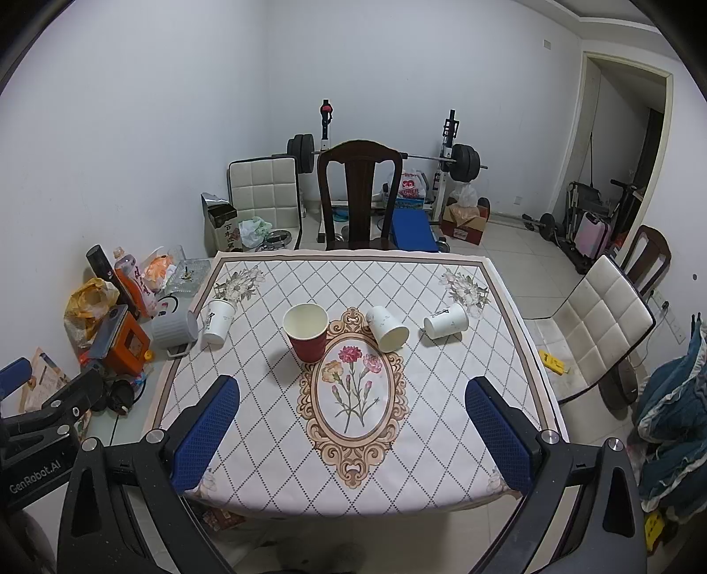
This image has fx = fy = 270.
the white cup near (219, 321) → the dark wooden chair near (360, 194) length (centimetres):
100
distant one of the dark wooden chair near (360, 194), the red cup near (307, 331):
dark wooden chair
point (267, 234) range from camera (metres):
1.40
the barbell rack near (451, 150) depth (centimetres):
187
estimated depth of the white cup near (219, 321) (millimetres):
568
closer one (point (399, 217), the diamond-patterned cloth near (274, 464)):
diamond-patterned cloth near (274, 464)
